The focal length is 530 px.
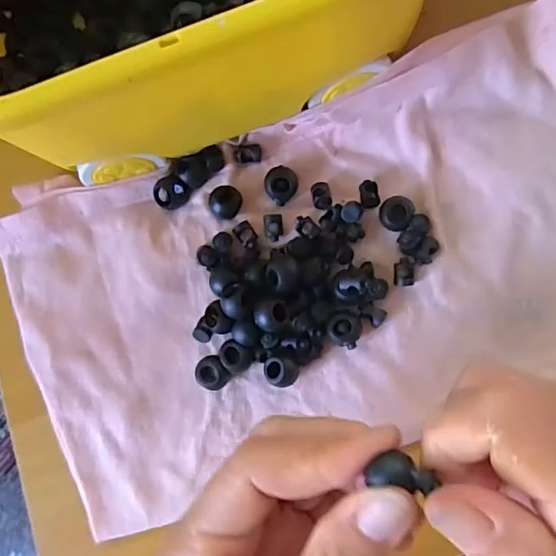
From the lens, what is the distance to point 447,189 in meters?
0.238

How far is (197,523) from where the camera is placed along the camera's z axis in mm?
163

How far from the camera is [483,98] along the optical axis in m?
0.237

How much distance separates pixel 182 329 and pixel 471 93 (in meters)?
0.171

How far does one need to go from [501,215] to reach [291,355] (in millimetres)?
111

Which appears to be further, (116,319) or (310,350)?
(116,319)

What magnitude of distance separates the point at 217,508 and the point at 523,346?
0.472 ft

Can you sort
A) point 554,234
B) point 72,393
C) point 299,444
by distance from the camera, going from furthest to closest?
point 72,393 → point 554,234 → point 299,444

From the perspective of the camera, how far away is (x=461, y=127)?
9.40 inches

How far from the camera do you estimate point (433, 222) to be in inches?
9.35

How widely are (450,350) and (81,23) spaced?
0.865 ft

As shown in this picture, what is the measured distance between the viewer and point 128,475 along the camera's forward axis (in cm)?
24.5

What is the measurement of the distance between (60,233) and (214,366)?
0.336 ft

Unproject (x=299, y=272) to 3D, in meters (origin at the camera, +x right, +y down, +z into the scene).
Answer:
(0.009, -0.002, 0.231)

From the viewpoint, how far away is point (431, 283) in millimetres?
234

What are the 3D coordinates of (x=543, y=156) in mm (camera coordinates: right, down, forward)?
(117, -54, 233)

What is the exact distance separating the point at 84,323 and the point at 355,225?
0.448ft

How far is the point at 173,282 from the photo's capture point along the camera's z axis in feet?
0.826

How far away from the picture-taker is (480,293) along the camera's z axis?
23.1cm

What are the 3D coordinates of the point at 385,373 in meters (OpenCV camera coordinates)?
(0.047, 0.042, 0.233)

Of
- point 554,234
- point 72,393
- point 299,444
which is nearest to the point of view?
point 299,444

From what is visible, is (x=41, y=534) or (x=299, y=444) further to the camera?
(x=41, y=534)
